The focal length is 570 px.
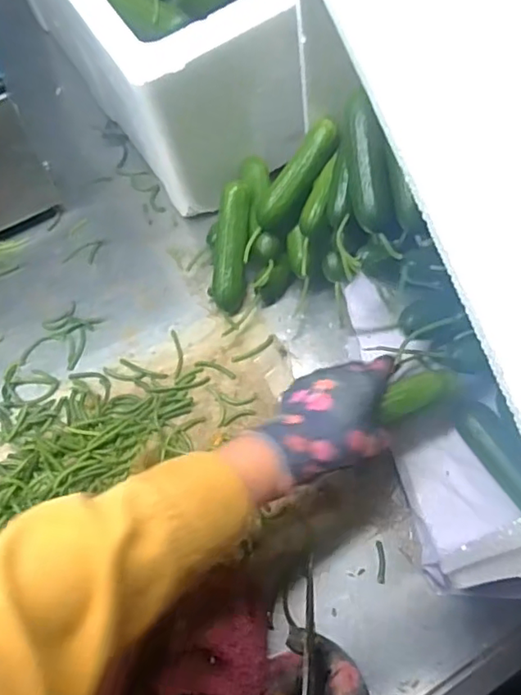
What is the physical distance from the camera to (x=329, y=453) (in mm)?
391

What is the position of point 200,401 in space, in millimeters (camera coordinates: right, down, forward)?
(-57, 51, 542)

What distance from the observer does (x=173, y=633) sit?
395 millimetres

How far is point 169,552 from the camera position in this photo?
12.51 inches

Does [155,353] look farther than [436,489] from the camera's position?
Yes

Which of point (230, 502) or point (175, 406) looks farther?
point (175, 406)

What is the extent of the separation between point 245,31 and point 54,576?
439 millimetres

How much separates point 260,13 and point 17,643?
48.7cm

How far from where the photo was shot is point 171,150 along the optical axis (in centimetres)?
55.1

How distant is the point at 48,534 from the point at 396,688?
0.297 meters

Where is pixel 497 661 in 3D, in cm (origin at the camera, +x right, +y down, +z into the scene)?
(18.1, 24.0, 41.6)

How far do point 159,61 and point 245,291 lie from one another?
0.216 meters

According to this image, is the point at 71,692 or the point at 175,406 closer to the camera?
the point at 71,692

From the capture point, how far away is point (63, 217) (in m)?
0.650

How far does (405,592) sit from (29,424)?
0.367 meters

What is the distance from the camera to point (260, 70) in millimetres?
531

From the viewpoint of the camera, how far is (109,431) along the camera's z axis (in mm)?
522

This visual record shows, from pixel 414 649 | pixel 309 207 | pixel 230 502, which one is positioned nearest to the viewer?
pixel 230 502

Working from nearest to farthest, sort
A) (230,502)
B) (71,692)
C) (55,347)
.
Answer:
(71,692) < (230,502) < (55,347)

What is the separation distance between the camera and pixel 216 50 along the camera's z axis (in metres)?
0.492

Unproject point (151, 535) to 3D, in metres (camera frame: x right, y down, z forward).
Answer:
(-0.060, 0.104, 0.313)

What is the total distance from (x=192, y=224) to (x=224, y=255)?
106 millimetres

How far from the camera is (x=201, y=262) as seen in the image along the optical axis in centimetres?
61.3
